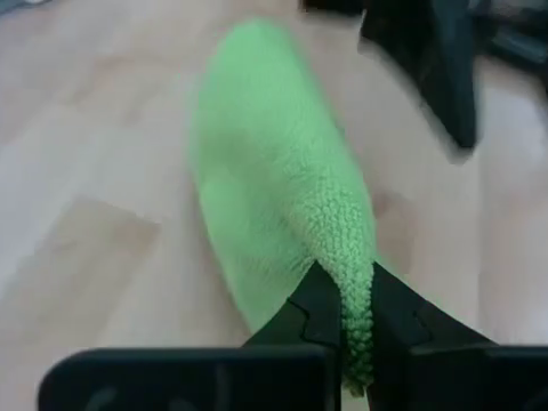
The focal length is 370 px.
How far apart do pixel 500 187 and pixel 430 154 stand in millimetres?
59

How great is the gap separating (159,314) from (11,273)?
0.068 metres

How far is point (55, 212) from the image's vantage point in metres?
0.197

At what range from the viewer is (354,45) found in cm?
31.3

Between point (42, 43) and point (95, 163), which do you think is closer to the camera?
point (95, 163)

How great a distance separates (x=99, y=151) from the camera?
22.0 cm

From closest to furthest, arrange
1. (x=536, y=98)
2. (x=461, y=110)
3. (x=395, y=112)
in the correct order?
(x=461, y=110) < (x=395, y=112) < (x=536, y=98)

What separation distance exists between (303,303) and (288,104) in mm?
75

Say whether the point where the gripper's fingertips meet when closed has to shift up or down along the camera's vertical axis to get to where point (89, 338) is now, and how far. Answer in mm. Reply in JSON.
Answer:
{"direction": "down", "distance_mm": 39}

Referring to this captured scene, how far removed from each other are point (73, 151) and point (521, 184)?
0.306 metres

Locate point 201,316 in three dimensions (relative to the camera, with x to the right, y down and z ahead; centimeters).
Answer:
(-3.5, 5.4, 18.3)

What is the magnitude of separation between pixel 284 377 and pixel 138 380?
14 millimetres

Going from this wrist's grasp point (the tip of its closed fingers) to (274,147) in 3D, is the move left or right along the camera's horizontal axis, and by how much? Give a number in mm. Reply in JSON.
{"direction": "left", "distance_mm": 21}

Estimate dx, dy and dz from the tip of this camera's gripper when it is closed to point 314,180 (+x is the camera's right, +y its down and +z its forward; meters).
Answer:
(-0.010, -0.027, -0.002)

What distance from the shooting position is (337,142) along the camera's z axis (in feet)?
0.380

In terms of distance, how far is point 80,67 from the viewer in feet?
0.814

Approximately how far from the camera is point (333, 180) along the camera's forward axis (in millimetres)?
103

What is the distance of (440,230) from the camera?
0.760 ft

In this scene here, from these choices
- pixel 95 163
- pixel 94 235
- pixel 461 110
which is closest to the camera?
pixel 461 110

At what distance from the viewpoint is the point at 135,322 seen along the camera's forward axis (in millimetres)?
177

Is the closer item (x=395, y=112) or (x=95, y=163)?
(x=95, y=163)

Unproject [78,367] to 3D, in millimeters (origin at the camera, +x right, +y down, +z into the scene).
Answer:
(-19, 16, 37)

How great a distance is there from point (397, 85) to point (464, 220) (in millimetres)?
128

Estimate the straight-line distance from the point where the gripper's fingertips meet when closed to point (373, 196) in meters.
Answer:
0.138

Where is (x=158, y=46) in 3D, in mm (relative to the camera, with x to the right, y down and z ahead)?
(-81, -112, 270)

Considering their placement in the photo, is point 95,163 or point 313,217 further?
point 95,163

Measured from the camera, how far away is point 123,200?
207 mm
